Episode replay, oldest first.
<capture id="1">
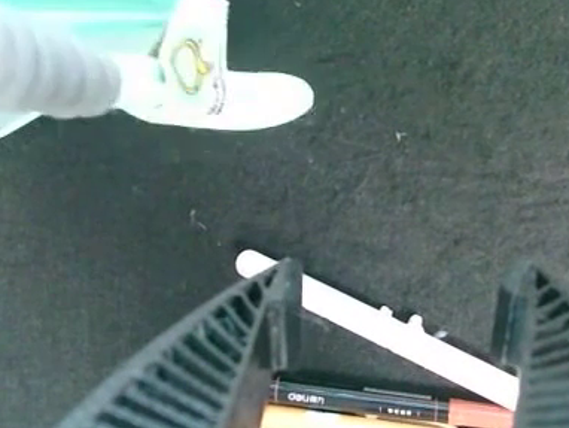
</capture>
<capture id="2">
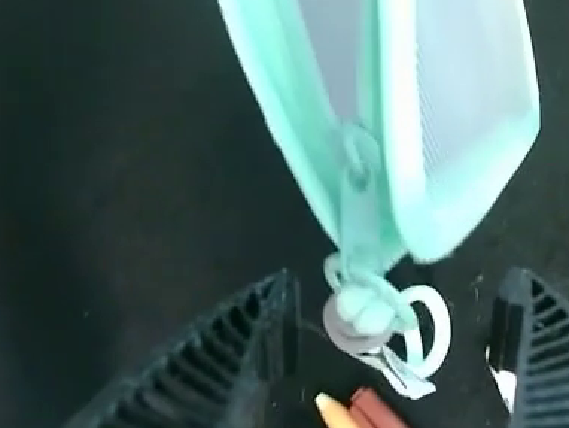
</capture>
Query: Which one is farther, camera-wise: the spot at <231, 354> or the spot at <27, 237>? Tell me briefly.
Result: The spot at <27, 237> is the more distant one.
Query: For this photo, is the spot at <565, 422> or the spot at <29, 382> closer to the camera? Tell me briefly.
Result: The nearer one is the spot at <565, 422>.
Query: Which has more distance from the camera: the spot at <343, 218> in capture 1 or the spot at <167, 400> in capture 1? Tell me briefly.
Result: The more distant is the spot at <343, 218> in capture 1.
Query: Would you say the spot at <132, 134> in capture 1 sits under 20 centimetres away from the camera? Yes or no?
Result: no
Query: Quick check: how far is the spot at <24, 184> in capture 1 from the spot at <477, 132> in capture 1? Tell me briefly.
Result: I get 20.4 centimetres.
